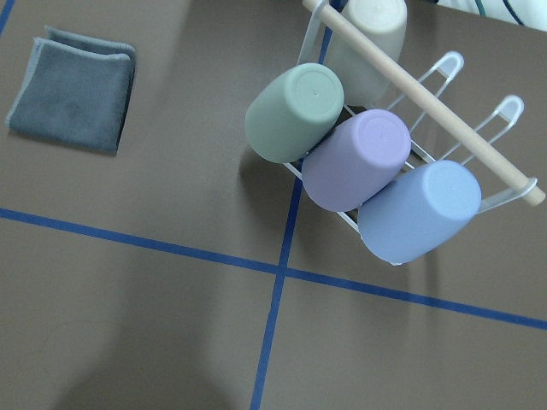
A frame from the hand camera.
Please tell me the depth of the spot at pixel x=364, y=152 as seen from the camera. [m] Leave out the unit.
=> 0.323
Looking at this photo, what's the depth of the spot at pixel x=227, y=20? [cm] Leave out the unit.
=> 51.0
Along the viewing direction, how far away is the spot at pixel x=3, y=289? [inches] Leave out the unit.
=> 16.4
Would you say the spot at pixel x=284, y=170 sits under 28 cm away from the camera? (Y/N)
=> N
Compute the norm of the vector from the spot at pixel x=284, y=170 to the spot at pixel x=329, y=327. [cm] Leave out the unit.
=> 18.8
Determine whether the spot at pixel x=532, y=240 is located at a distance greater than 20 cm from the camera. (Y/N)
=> Y
